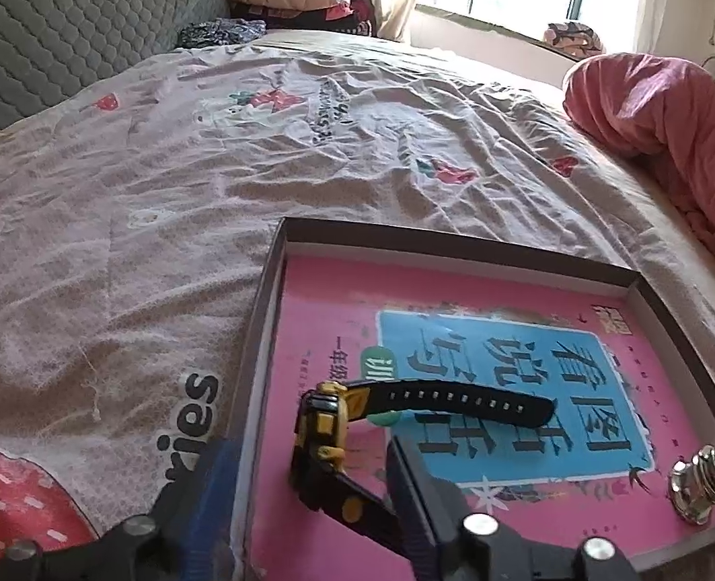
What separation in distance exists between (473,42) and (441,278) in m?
2.809

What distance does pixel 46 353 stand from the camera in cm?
17.4

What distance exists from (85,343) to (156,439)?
7.1 centimetres

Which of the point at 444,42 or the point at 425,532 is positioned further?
the point at 444,42

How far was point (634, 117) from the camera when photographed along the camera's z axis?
0.672m

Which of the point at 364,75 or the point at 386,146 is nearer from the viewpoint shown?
the point at 386,146

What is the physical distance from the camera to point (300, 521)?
14.4 centimetres

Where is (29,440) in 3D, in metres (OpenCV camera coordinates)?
(-0.158, 0.068, 0.143)

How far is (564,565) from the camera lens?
0.208 ft

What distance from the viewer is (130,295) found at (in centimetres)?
22.0

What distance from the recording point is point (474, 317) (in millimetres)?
260

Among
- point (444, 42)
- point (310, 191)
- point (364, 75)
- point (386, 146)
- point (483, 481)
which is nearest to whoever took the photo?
point (483, 481)

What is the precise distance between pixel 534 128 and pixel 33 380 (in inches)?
29.34

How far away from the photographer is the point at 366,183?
37.5 centimetres

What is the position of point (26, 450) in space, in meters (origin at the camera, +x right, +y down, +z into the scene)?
(-0.156, 0.072, 0.137)

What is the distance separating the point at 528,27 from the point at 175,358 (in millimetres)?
3303

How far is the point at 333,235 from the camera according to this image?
276 mm

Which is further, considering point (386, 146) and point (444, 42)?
point (444, 42)

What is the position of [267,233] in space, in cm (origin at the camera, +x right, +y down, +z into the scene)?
(-6.6, -4.3, 29.8)

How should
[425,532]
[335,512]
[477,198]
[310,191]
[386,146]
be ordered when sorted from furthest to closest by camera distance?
1. [386,146]
2. [477,198]
3. [310,191]
4. [335,512]
5. [425,532]

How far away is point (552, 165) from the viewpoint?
56.7 cm

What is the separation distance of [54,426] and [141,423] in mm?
48

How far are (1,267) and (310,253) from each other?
0.739 ft
